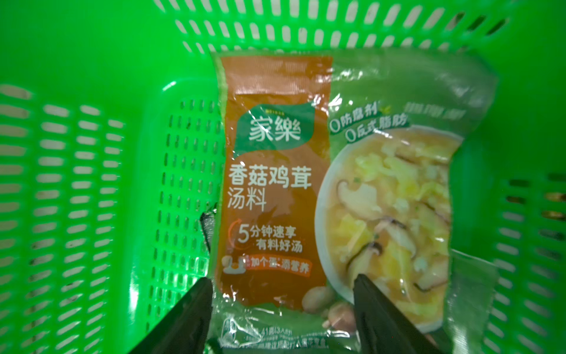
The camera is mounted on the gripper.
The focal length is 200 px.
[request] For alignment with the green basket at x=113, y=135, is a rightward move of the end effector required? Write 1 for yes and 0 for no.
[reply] 0
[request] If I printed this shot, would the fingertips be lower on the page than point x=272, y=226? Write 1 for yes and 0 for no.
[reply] 1
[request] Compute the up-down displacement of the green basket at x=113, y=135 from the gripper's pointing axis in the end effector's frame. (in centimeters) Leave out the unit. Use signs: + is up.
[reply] +5.5
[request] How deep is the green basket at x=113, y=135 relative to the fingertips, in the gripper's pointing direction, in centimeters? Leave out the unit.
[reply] 4.6
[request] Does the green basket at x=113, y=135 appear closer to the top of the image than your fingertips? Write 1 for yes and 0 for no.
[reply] 1
